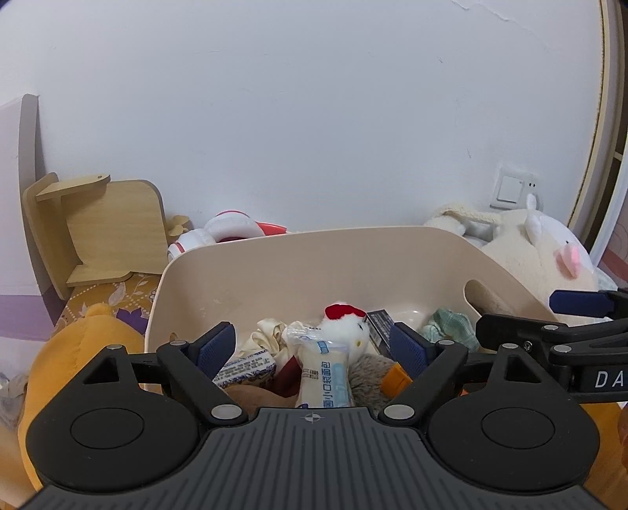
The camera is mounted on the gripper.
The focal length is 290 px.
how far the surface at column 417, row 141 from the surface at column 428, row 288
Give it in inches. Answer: 9.0 inches
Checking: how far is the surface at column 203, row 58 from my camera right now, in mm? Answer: 284 millimetres
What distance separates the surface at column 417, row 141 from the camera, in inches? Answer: 15.9 inches
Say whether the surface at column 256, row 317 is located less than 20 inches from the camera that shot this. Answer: yes
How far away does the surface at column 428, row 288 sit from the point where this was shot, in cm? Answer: 32.3 centimetres
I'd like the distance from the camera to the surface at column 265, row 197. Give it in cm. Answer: 40.7 centimetres
